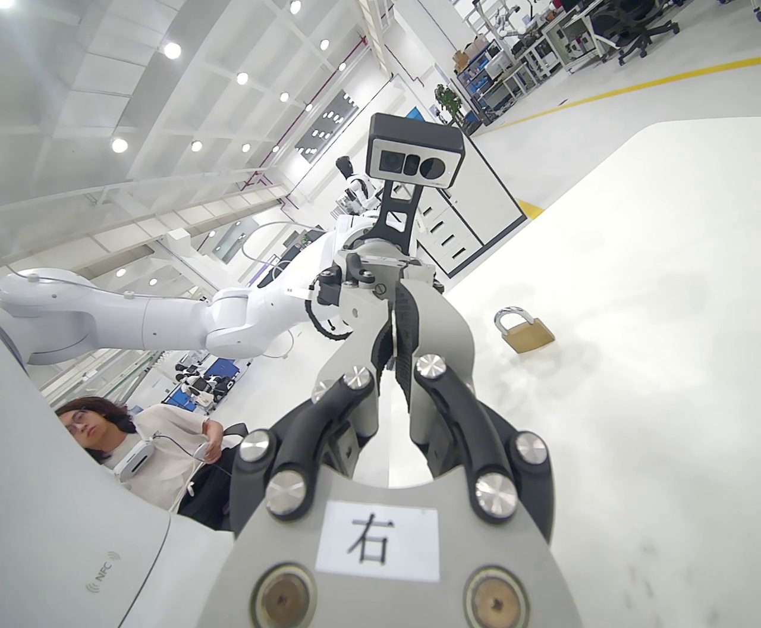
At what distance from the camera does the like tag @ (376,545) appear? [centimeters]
5.1 centimeters.
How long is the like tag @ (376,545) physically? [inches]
I'd say 0.9 inches.
